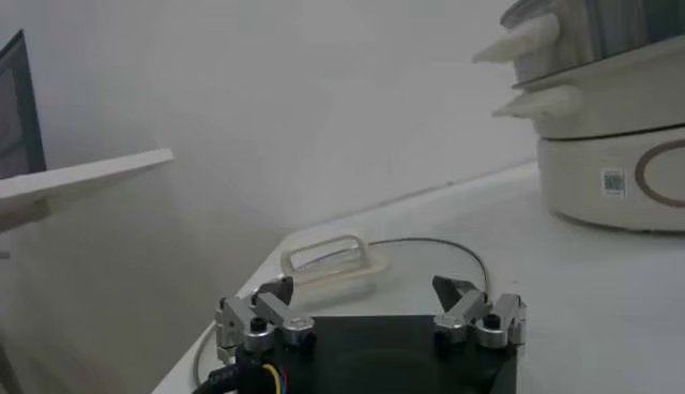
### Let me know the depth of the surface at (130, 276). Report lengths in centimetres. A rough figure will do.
81 cm

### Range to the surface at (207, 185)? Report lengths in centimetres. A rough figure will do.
74 cm

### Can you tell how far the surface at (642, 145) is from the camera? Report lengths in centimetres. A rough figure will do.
26 cm

